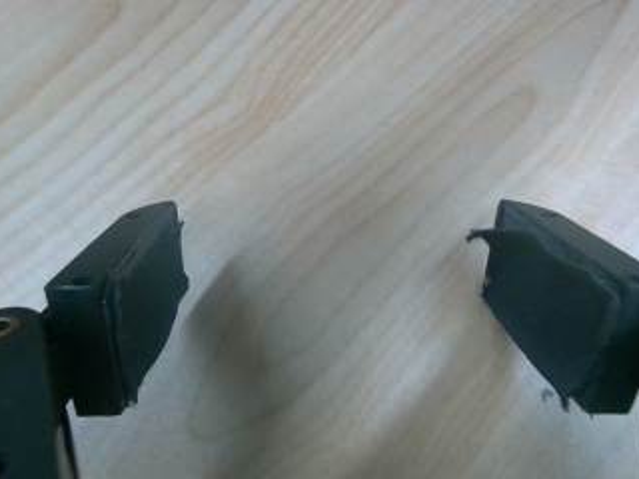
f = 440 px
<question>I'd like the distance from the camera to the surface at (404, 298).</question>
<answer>That's 4.1 in.</answer>
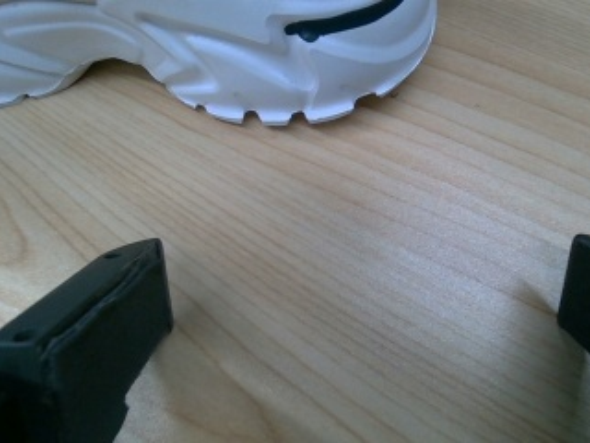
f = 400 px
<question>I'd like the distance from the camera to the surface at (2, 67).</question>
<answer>That's 5.0 in.</answer>
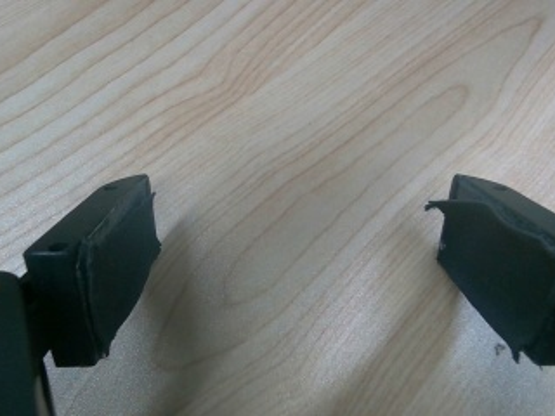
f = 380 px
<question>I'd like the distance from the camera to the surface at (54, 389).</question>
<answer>That's 3.4 in.</answer>
